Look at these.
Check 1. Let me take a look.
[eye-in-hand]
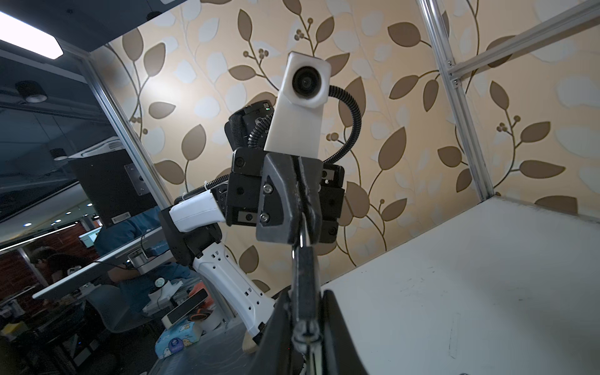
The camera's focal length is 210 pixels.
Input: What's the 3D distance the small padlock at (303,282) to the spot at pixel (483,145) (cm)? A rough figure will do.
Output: 89 cm
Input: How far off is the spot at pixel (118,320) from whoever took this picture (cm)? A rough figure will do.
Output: 136 cm
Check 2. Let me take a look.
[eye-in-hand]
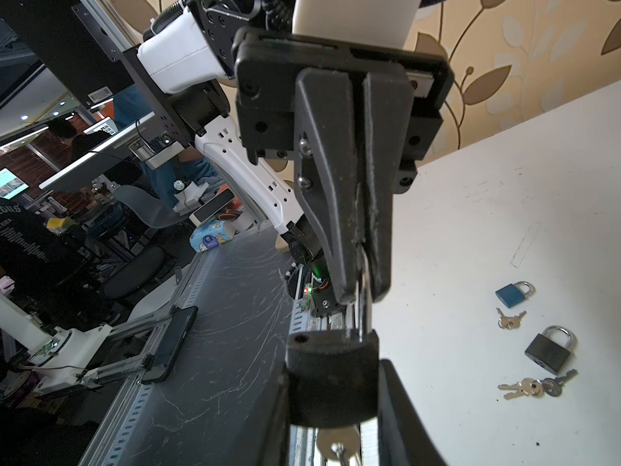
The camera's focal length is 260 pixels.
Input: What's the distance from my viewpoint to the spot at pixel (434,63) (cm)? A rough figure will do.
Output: 12 cm
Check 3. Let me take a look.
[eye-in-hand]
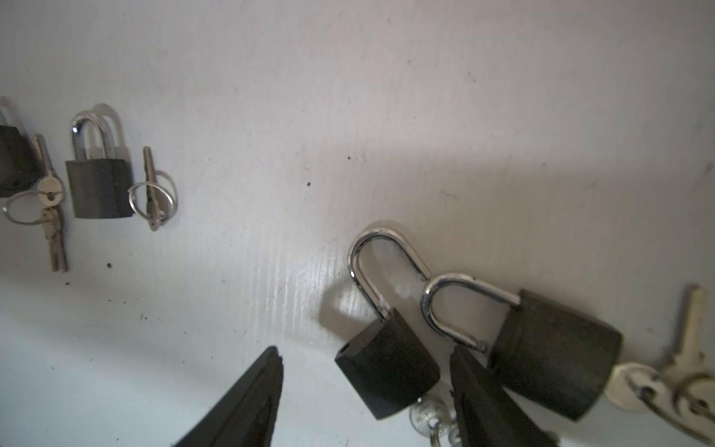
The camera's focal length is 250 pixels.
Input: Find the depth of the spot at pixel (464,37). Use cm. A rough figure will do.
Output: 8 cm
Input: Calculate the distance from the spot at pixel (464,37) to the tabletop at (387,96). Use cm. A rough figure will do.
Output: 3 cm
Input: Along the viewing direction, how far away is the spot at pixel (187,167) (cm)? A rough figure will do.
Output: 12 cm
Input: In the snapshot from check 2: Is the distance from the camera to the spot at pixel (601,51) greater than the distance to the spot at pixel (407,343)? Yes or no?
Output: Yes
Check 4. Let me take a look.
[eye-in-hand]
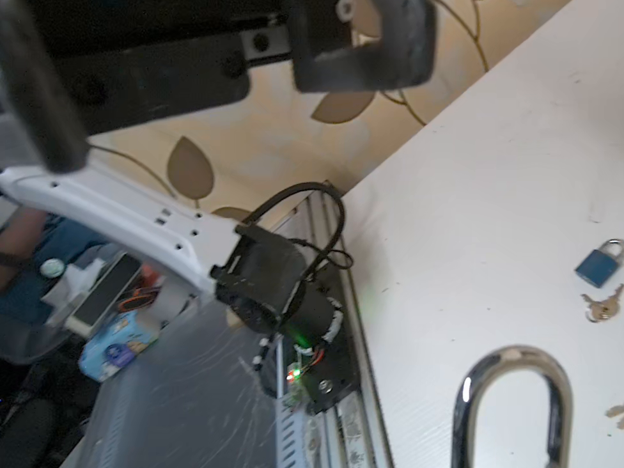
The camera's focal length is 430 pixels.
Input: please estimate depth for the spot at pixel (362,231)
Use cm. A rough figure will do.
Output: 61 cm
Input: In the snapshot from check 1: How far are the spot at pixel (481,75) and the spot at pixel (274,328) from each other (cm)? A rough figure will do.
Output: 84 cm
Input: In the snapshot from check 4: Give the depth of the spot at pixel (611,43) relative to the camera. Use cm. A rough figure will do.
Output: 46 cm
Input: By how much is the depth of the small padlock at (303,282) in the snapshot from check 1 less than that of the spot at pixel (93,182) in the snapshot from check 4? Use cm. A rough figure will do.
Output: 36 cm
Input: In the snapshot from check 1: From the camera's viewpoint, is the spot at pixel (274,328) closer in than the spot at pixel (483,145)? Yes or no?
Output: Yes
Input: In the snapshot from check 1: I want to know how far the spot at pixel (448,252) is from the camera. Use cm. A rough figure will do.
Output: 59 cm
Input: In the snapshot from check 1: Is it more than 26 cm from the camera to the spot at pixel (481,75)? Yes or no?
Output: Yes
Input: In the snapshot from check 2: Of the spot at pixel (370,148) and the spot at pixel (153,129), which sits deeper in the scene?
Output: The spot at pixel (153,129)
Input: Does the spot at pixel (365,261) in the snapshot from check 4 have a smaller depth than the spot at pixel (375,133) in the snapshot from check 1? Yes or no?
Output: Yes
